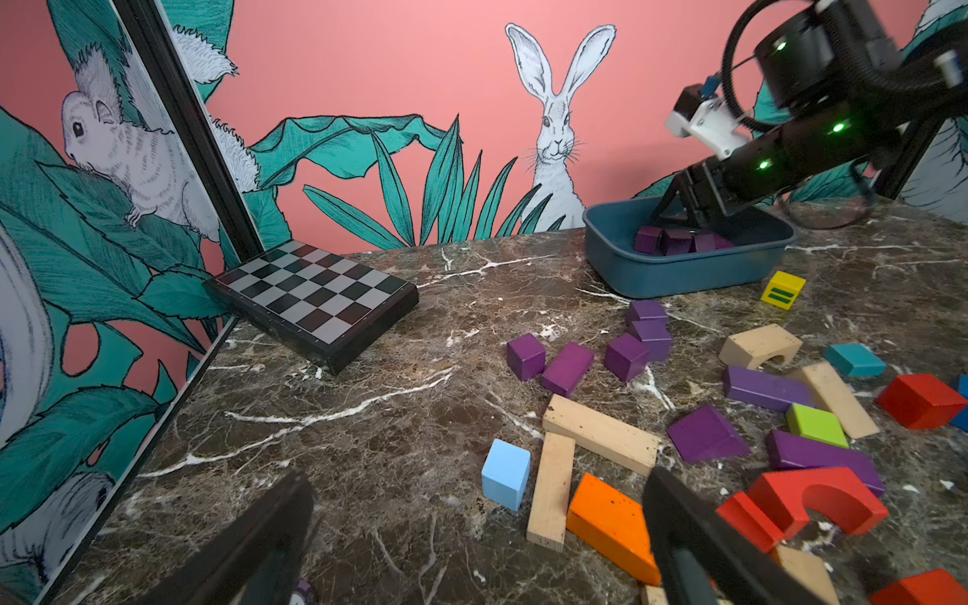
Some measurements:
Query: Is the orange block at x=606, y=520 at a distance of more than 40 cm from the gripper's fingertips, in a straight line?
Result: no
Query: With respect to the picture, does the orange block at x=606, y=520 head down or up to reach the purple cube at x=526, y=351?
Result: up
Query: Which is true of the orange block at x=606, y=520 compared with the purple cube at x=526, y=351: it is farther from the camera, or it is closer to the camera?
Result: closer
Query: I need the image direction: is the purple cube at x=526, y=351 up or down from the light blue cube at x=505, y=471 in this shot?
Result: up
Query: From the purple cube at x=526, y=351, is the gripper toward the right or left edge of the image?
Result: left
